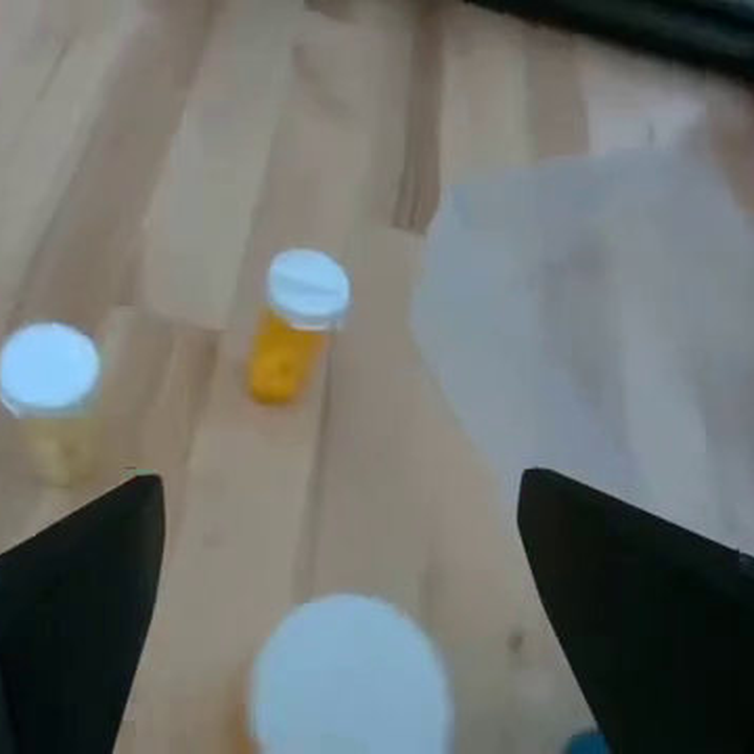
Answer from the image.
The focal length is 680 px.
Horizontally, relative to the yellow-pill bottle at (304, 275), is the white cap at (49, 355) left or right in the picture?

Left.

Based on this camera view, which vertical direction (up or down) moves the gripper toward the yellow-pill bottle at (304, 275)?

Up.

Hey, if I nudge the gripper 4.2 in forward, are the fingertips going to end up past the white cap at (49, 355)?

Yes.

